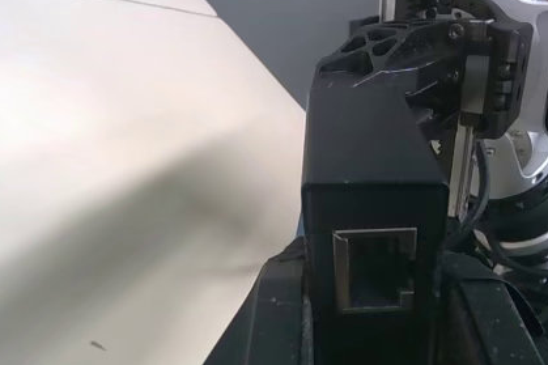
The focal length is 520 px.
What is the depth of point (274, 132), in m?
0.525
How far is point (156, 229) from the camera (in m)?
0.289
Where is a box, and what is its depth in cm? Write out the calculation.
Location: (374, 280)
Endpoints: (308, 271), (434, 271)
Size in the image = 434 - 308 = 126 px
Actual size ≈ 1.8 cm
Distance = focal length · actual size / size in the image = 520 · 1.8 / 126 = 7.4 cm
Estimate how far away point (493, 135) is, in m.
0.159
